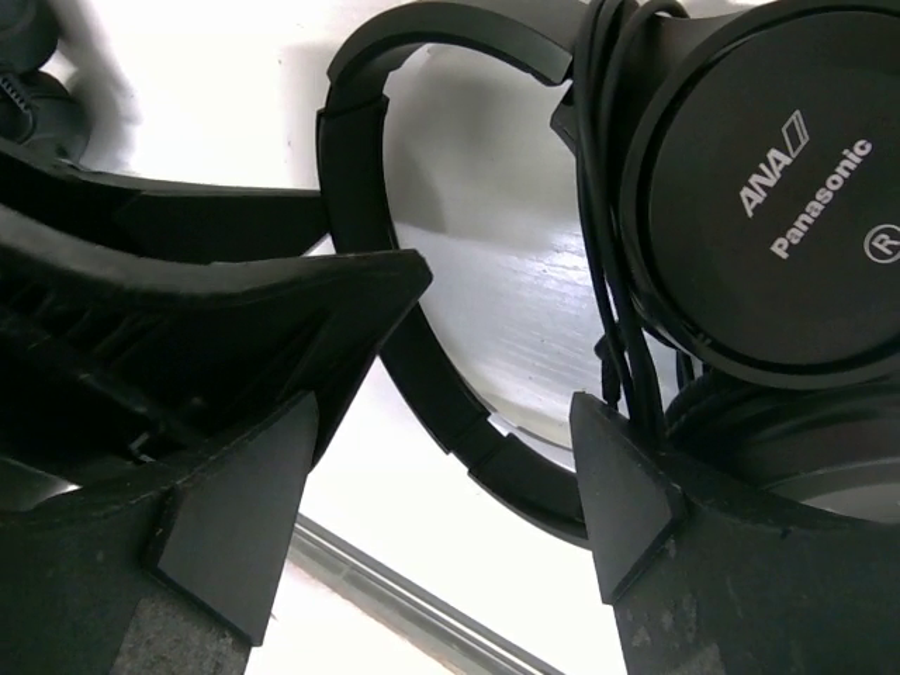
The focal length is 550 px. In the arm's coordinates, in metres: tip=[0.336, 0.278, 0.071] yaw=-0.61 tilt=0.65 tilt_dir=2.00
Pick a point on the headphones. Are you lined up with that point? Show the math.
Headphones: pixel (42, 118)
Spot straight below the gripper: (534, 319)
Offset right in the picture ≈ -0.218 m
Offset up in the picture ≈ 0.050 m
Picture right, in the arm's axes = (cos(yaw), sin(yaw)) = (cos(-0.61), sin(-0.61)) = (0.820, -0.573)
Picture up, in the arm's axes = (-sin(yaw), cos(yaw)) = (0.573, 0.820)
Move = offset right * picture right + offset up * picture up = -0.218 * (0.820, -0.573) + 0.050 * (0.573, 0.820) = (-0.150, 0.166) m
Target = tip + move = (0.336, 0.278) + (-0.150, 0.166) = (0.186, 0.444) m
Distance to move = sqrt((-0.150)^2 + 0.166^2) = 0.224 m
Lined up (within 0.02 m)? 0.224 >= 0.02, so no
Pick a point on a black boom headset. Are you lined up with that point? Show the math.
Black boom headset: pixel (733, 139)
Spot straight below the gripper: (534, 319)
Offset right in the picture ≈ 0.054 m
Offset up in the picture ≈ 0.074 m
Picture right, in the arm's axes = (cos(yaw), sin(yaw)) = (cos(-0.61), sin(-0.61)) = (0.820, -0.573)
Picture up, in the arm's axes = (-sin(yaw), cos(yaw)) = (0.573, 0.820)
Move = offset right * picture right + offset up * picture up = 0.054 * (0.820, -0.573) + 0.074 * (0.573, 0.820) = (0.087, 0.030) m
Target = tip + move = (0.336, 0.278) + (0.087, 0.030) = (0.423, 0.308) m
Distance to move = sqrt(0.087^2 + 0.030^2) = 0.092 m
Lined up (within 0.02 m)? 0.092 >= 0.02, so no
